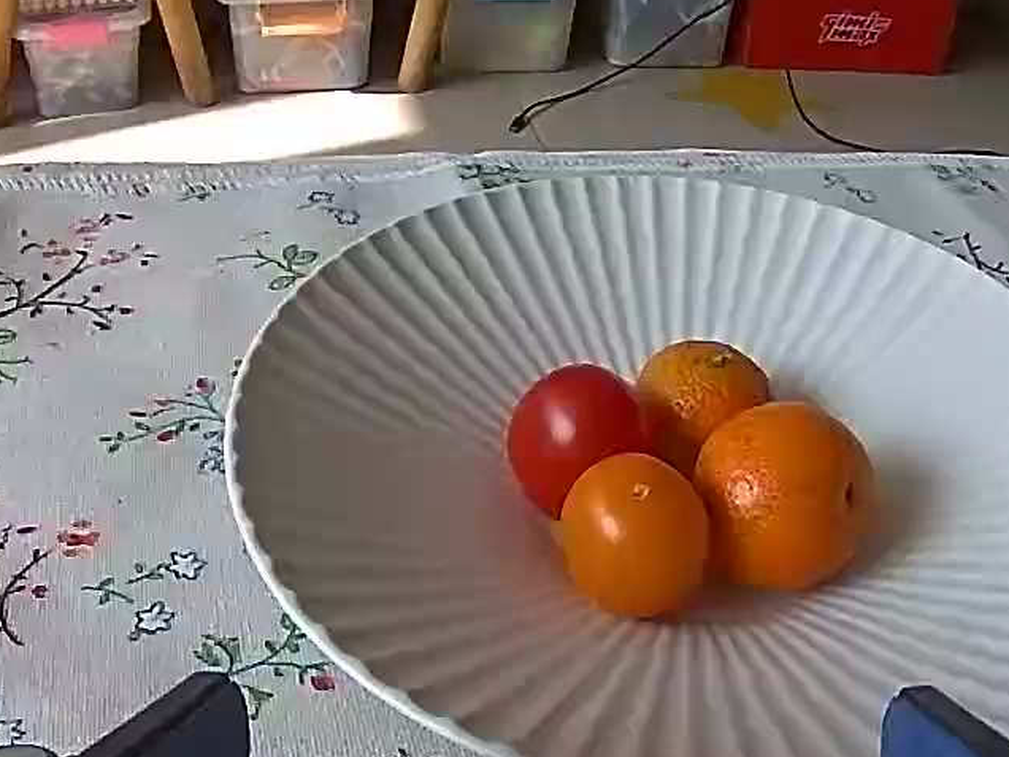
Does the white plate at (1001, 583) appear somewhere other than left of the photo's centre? yes
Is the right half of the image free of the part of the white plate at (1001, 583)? no
